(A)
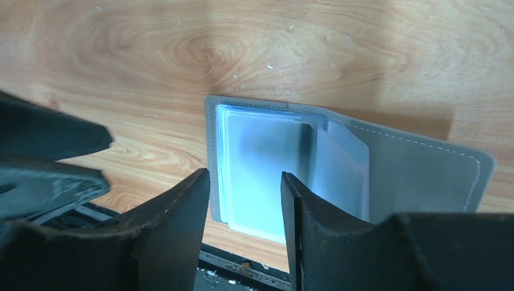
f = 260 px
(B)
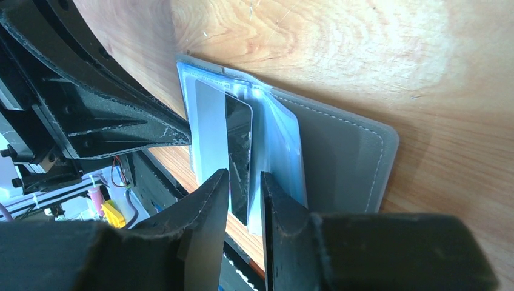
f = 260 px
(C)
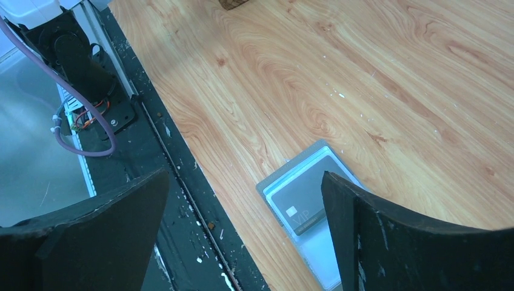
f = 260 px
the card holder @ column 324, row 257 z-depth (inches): 10
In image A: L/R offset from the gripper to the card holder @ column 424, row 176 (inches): right by 4
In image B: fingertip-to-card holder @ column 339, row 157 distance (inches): 2
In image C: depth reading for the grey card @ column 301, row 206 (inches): 12
